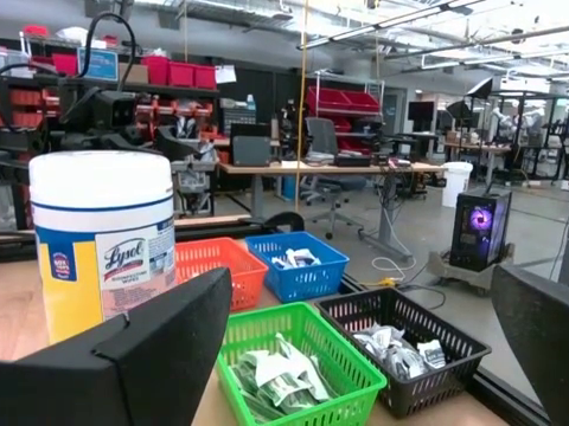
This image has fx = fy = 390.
So how far away from us is the point at 250,273 in this picture? 50.4 cm
Distance from the point at 249,278 to the point at 493,379? 30.1 cm
I'd like the distance from the camera to the point at 351,161. 271.6 cm
In three-dimensional space, how far apart are the point at 250,273 and the point at 45,206? 25.5 cm
